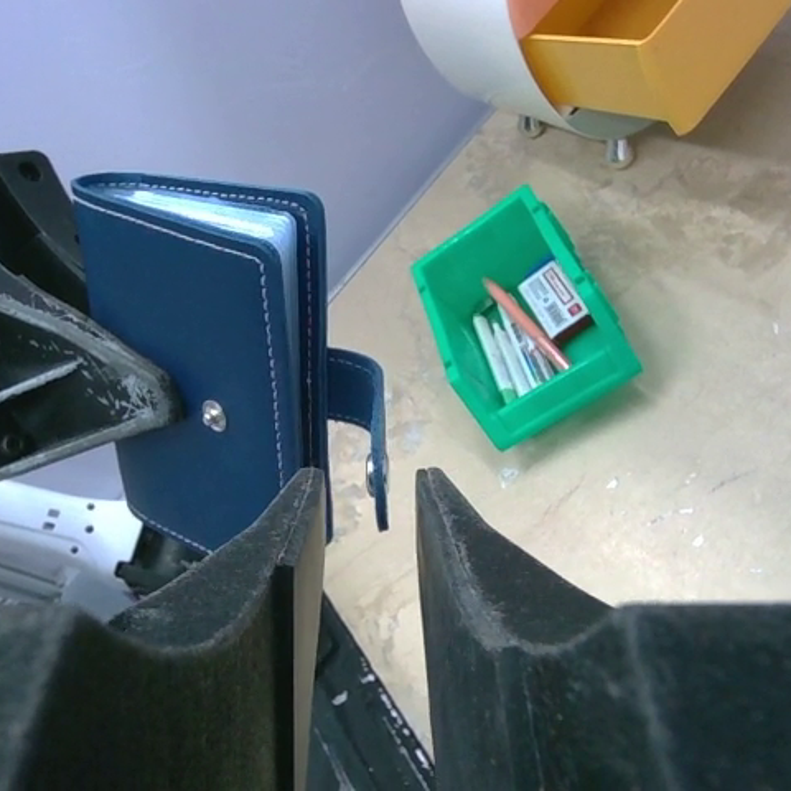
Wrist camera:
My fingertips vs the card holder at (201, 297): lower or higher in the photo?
lower
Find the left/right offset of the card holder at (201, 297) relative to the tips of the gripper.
0.040 meters to the left
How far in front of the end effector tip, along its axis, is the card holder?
approx. 0.045 meters
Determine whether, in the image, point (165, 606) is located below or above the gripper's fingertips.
below
